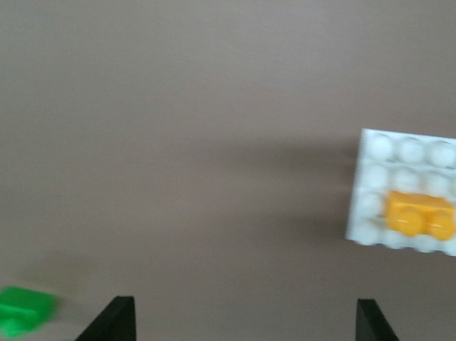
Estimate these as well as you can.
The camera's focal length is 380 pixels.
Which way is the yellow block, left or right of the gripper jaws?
right
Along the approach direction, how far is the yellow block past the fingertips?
20.2 cm
